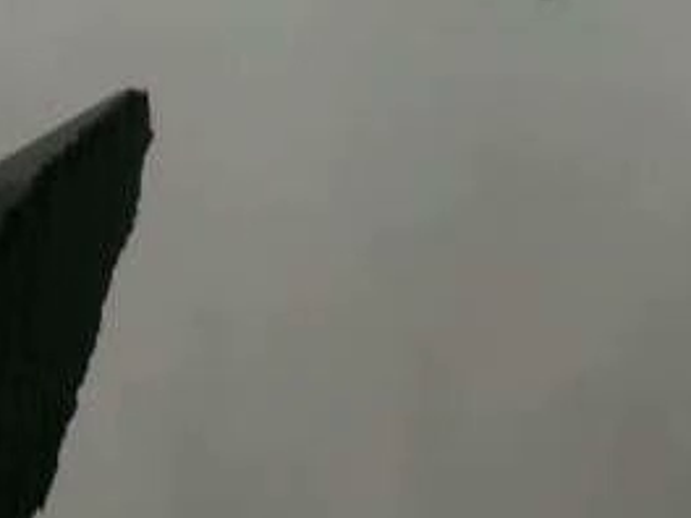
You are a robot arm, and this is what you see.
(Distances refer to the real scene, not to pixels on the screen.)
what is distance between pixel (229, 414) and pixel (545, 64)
approx. 173 mm
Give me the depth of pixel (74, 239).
approx. 105 mm
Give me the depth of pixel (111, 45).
approx. 336 mm
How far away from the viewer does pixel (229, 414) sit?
approx. 371 mm
